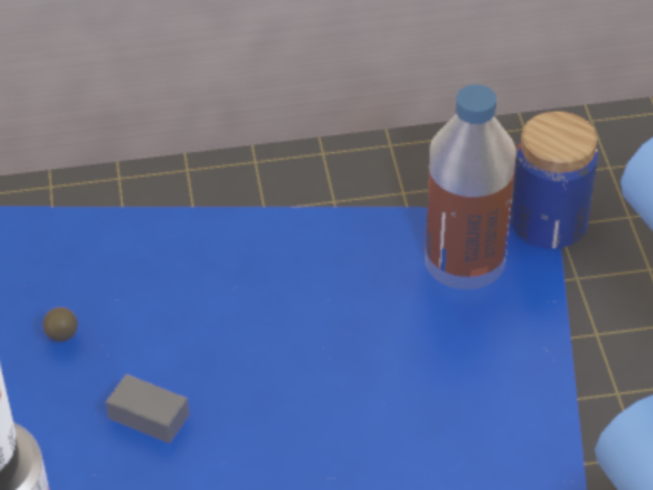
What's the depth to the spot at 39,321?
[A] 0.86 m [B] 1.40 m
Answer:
B
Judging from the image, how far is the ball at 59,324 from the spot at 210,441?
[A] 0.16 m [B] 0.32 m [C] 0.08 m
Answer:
A
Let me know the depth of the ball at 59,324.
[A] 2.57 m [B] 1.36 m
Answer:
B
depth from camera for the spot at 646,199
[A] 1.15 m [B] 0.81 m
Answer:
A
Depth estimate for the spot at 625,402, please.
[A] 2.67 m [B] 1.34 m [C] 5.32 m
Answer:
B
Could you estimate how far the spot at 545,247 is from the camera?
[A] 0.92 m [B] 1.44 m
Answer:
B
